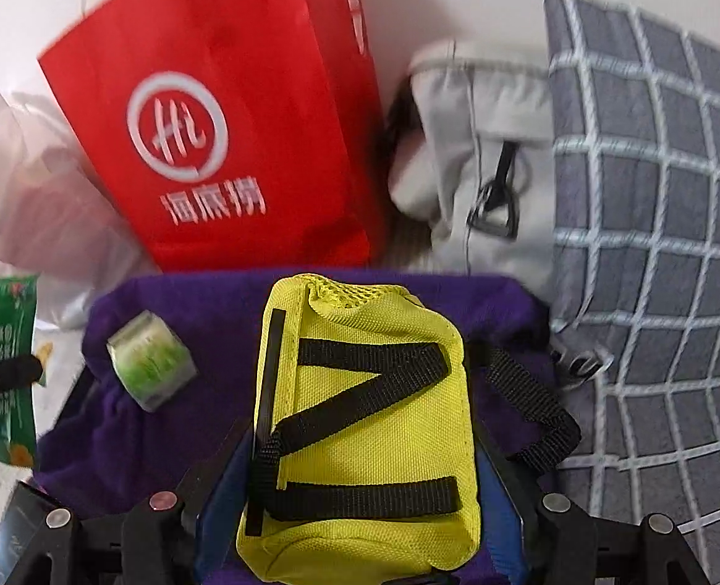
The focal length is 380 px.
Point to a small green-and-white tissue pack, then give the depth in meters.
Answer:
[152, 366], 0.247 meters

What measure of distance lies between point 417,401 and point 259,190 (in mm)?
199

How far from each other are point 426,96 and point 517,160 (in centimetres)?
6.7

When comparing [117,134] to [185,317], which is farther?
[185,317]

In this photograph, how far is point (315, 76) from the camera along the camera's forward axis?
19.4 centimetres

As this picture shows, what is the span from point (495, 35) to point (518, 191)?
15.6cm

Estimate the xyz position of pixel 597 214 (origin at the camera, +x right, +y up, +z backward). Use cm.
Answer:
(10.5, 3.7, -14.4)

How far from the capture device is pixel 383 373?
4.61 inches

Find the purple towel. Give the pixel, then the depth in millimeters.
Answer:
(155, 422), 240 millimeters

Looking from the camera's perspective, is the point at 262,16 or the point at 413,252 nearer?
the point at 262,16

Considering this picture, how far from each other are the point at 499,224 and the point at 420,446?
0.168 meters

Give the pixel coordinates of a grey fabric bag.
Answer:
(482,168)

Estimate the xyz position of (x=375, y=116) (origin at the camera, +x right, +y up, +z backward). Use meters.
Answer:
(0.012, 0.138, -0.276)

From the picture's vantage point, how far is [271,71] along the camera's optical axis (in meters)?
0.192

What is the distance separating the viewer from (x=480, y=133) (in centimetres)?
21.1

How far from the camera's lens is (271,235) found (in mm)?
283

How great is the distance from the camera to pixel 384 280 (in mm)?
256

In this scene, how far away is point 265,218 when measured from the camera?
10.70 inches

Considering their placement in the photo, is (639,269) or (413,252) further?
(413,252)

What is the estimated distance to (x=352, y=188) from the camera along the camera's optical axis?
250mm

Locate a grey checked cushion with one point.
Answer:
(693,279)
